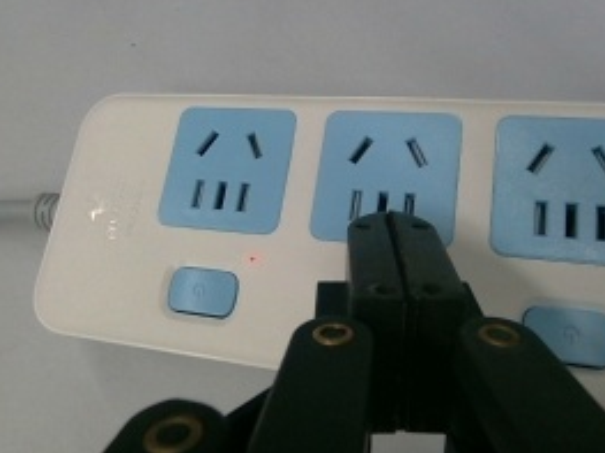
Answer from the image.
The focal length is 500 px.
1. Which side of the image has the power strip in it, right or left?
right
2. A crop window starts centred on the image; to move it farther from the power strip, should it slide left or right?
left
